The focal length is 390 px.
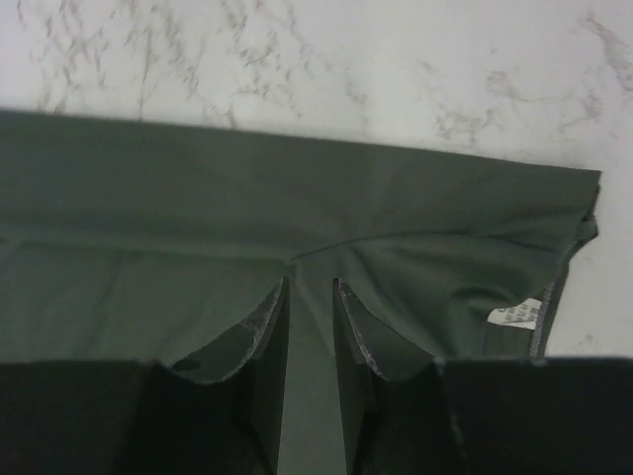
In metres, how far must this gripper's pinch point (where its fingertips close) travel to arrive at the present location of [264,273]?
0.144

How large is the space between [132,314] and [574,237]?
323mm

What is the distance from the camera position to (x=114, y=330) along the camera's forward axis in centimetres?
29.7

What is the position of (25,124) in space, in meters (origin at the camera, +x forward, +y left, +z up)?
(0.315, 0.239, 0.094)

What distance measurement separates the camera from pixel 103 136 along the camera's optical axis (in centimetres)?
30.7

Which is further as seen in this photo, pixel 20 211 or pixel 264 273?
pixel 20 211

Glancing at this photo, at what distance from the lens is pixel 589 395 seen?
3.2 cm

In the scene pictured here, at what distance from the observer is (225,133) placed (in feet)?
0.974

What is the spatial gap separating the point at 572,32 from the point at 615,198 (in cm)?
12.5

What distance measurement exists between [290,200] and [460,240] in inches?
4.92

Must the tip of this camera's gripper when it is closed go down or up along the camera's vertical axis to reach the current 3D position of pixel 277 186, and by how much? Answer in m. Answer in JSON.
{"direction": "up", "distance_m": 0.059}

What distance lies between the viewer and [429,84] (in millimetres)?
287

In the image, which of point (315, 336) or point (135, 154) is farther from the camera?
point (135, 154)

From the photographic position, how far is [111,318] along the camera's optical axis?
0.297 metres

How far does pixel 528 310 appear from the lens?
0.887 feet

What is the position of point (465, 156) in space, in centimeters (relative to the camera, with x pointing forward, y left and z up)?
(27.8, -10.9, 5.9)

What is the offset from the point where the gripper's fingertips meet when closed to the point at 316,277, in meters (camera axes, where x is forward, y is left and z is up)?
(0.135, -0.003, -0.008)

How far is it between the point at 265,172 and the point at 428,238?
5.08 inches

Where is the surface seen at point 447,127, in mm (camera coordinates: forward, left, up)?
(283, -98, 82)

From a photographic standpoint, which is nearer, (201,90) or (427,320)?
(427,320)

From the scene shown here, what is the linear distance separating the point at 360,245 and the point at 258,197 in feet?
0.277

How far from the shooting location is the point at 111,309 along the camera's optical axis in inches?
11.72

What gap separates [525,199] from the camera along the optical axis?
26.9 cm

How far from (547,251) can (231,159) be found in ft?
0.766

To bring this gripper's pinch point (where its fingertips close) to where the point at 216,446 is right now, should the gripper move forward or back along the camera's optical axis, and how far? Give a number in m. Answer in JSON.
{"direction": "back", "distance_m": 0.090}
